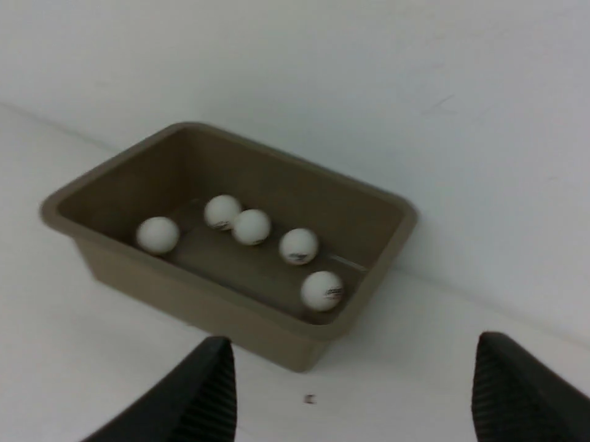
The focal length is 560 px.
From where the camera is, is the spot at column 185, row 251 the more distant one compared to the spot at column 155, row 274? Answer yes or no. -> yes
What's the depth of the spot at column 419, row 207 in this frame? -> 23.0 in
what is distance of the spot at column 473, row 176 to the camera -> 21.1 in
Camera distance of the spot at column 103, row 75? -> 27.9 in
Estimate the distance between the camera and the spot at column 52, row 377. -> 18.9 in
